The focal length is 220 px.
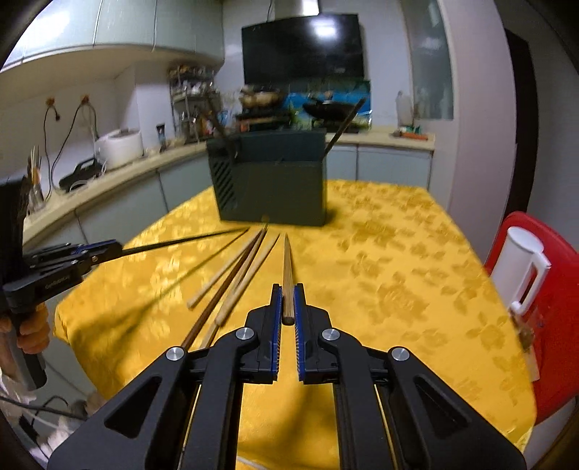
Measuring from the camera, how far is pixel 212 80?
1.374 metres

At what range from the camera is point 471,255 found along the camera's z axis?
27.3 cm

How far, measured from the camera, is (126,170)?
694mm

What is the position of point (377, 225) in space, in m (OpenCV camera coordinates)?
(0.162, -0.022, 0.381)

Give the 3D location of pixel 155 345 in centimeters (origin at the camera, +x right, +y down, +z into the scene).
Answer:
(-14.1, 11.5, 18.6)

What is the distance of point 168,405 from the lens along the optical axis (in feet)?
0.124

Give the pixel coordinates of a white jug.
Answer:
(521, 268)

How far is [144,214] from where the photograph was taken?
2.621ft

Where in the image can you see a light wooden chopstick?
[287, 268]

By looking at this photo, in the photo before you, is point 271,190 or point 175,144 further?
point 175,144

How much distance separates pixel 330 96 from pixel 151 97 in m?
1.132

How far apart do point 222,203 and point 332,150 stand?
30.74 inches

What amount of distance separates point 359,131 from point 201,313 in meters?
1.296

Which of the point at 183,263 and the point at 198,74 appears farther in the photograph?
the point at 198,74

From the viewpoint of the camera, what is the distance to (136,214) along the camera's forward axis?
0.754 metres

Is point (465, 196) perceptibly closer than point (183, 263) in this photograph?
No

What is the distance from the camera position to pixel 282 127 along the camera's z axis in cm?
127.9

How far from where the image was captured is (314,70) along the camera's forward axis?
3.813 feet

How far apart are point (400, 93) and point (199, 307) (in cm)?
163.5
